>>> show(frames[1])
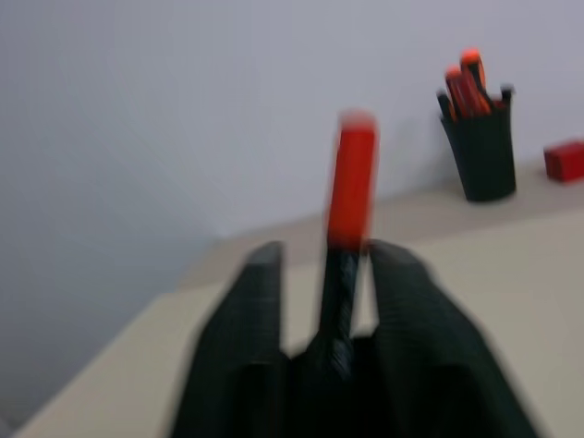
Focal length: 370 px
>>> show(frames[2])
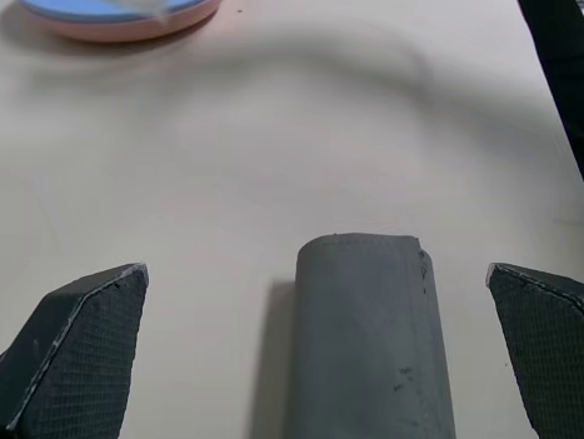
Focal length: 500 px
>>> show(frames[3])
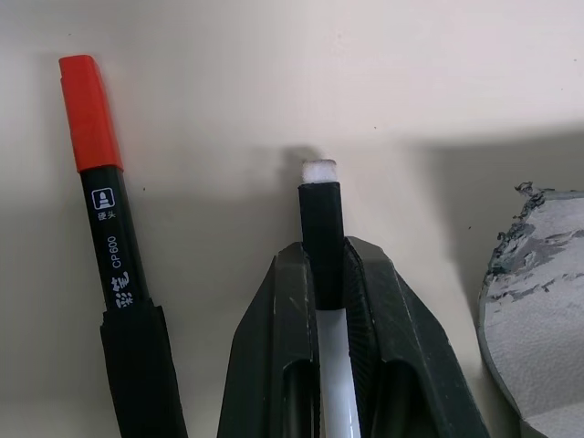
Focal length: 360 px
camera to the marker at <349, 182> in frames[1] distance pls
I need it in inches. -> 3.9 inches.
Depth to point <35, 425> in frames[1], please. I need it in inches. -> 14.5 inches.
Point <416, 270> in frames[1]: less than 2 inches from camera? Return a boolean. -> False
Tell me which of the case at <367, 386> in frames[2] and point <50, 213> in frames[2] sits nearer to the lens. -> The case at <367, 386> in frames[2].
